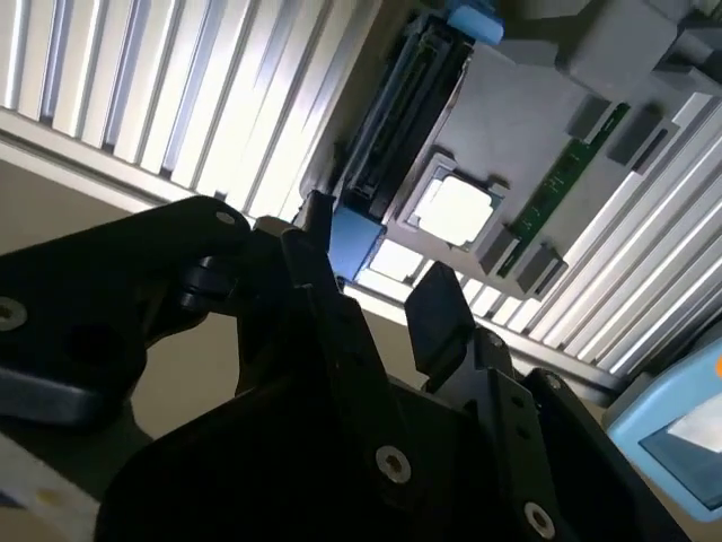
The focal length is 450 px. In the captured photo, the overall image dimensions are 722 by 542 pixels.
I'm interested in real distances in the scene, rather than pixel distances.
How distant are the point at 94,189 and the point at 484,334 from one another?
322 mm

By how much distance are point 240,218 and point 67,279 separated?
0.149 ft

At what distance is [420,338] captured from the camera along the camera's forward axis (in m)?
0.14

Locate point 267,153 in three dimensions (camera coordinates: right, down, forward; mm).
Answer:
(-65, -82, 316)

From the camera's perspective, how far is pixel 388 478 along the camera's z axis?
64 millimetres

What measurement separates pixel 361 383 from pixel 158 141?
0.971ft

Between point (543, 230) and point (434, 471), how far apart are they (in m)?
0.27

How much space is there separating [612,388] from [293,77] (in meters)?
0.39

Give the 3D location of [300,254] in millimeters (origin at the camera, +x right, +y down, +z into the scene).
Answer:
(-14, -4, 110)

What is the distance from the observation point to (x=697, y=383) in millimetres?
366

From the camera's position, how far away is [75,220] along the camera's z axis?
0.35m

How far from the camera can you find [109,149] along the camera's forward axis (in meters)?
0.32

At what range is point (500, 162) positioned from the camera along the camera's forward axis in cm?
30.6

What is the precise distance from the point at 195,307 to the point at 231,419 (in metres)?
0.04

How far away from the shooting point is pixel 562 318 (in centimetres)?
38.3

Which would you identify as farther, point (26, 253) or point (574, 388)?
point (574, 388)

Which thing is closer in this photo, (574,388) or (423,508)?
(423,508)

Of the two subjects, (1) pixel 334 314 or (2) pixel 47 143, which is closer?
(1) pixel 334 314

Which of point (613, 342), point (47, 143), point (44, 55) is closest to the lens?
point (44, 55)

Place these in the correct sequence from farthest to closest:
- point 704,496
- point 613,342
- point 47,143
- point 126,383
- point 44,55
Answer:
point 704,496, point 613,342, point 47,143, point 44,55, point 126,383

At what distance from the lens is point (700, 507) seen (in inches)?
17.63

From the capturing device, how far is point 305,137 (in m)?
0.31

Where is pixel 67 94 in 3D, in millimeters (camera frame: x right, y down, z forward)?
(-197, -118, 298)
